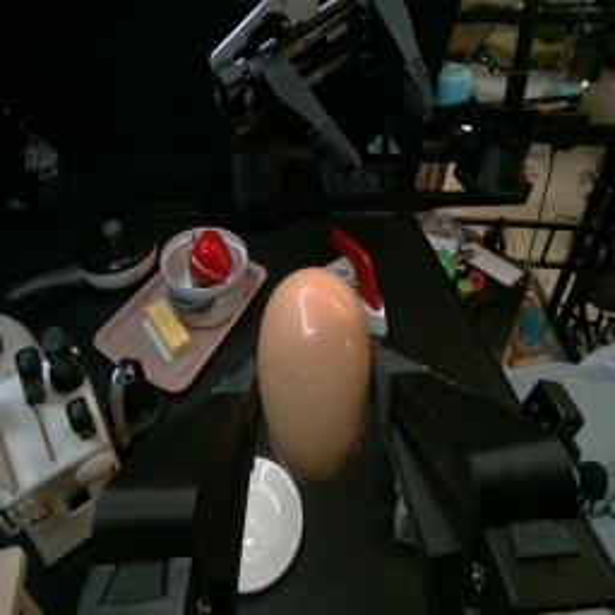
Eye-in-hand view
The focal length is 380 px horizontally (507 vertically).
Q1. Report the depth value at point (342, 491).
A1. 392mm

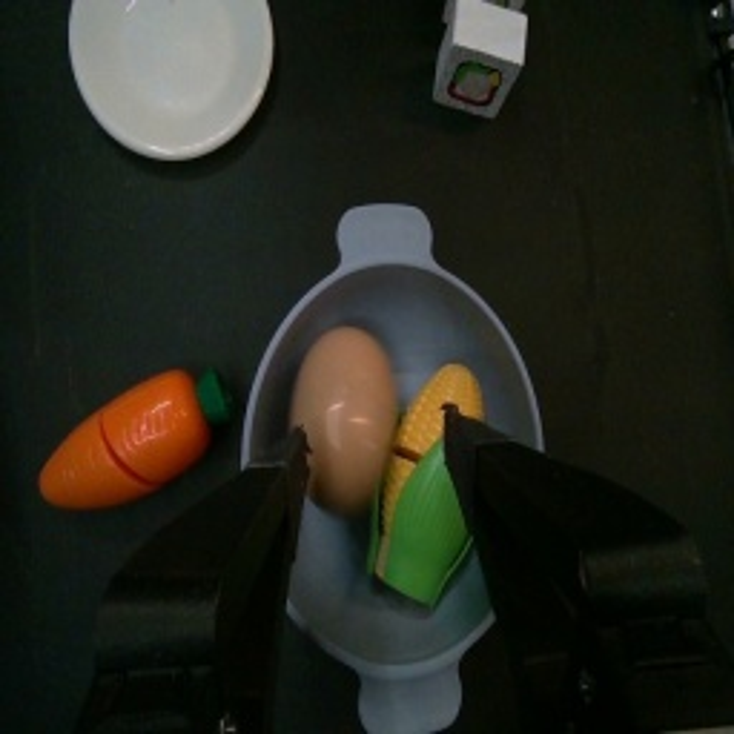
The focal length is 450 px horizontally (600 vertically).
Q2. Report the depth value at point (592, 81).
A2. 286mm

